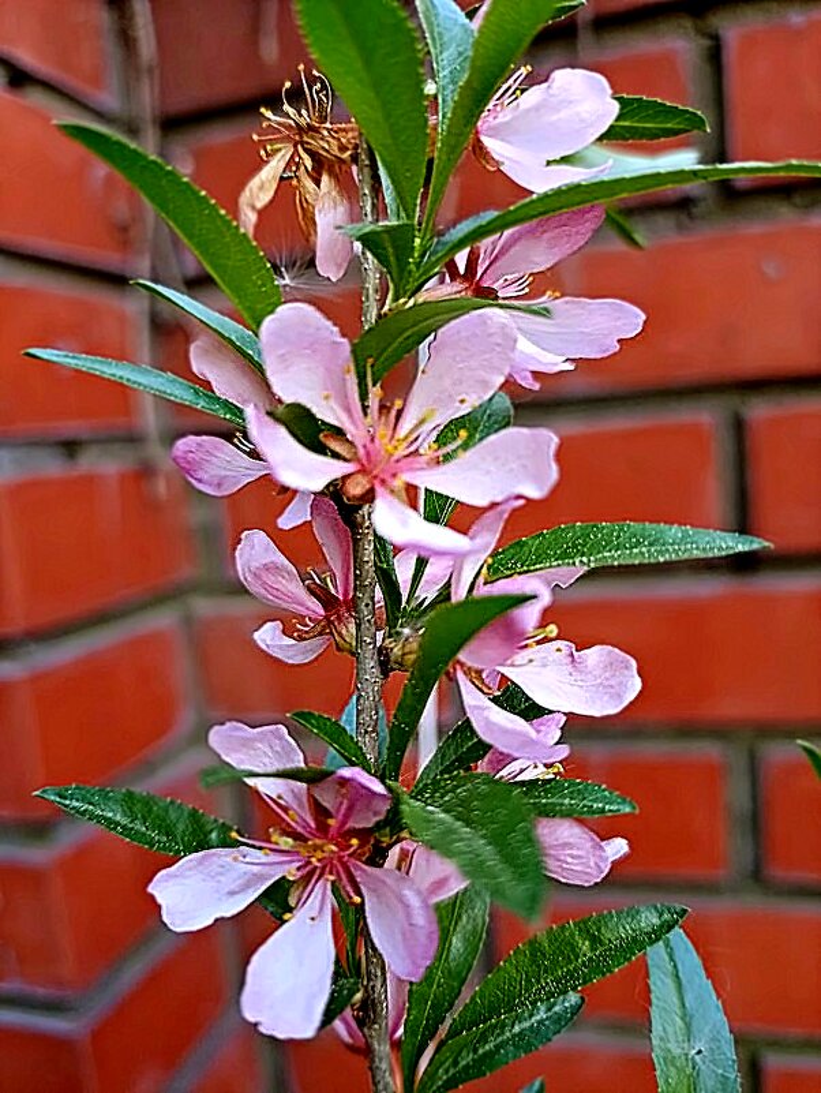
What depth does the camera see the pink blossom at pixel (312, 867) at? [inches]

6.4 inches

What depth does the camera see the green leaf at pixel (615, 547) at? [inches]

6.2 inches

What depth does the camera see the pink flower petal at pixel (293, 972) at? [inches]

6.0 inches

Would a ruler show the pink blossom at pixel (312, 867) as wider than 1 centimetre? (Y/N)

Y

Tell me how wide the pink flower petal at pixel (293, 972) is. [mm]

8 millimetres

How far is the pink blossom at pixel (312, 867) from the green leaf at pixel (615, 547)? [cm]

4.7 centimetres

